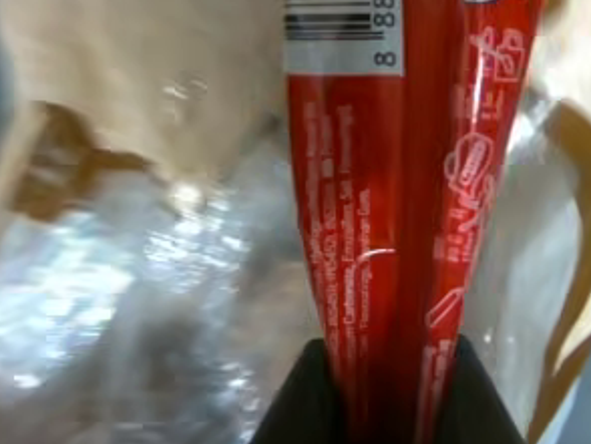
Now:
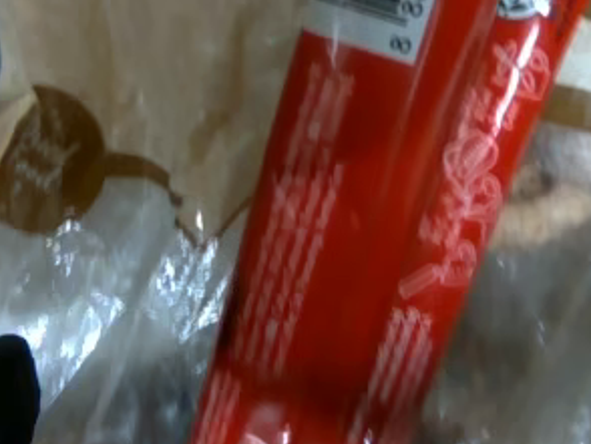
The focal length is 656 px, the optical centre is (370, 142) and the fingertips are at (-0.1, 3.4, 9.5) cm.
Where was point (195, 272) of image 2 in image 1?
[182, 241]
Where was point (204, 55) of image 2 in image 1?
[165, 64]
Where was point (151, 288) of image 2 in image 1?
[142, 258]
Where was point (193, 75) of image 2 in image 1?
[158, 82]
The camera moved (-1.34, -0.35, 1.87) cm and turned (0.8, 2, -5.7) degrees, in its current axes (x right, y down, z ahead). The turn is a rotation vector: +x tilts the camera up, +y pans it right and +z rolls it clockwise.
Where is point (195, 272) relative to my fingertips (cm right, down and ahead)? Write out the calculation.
In image 1: (182, 241)
Lens distortion: small
Without the rotation = (182, 241) rotated by (-0.8, -2, 5.7) degrees = (147, 231)
Shift in x = 147 - 195 = -48 px
Pixels from centre = 147 - 370 = -223 px
Depth = (focal length * move right - pixels from centre * move ahead) / shift = (656 * (-1.34) - (-223) * 1.87) / (-48) = (-879.04 - (-417.01)) / (-48) = -462.03 / (-48) = 9.6 cm
Right of the camera = (x - centre x) * depth / focal length = (195 - 370) * 9.6 / 656 = -2.6 cm
Down from the camera = (y - centre y) * depth / focal length = (272 - 142) * 9.6 / 656 = 1.9 cm
From the fingertips = (right, down, depth) - fingertips = (-2.6, 1.9, 9.6) - (-0.1, 3.4, 9.5) = (-2.5, -1.5, 0.1) cm
Would the fingertips close on that exact spot? maybe
